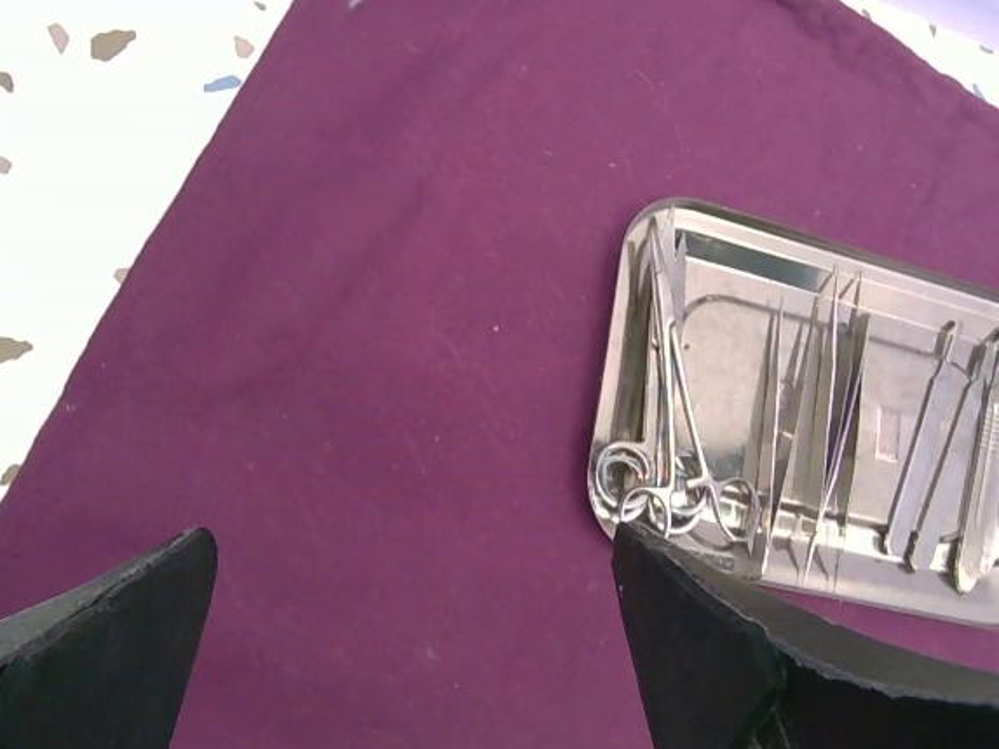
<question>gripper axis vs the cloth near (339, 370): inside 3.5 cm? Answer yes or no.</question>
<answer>No</answer>
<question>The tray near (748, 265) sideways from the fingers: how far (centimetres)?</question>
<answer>right: 15.1</answer>
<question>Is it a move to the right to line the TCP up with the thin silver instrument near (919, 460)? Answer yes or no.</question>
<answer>Yes</answer>
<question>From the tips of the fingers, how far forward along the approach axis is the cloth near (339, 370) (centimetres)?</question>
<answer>11.9</answer>
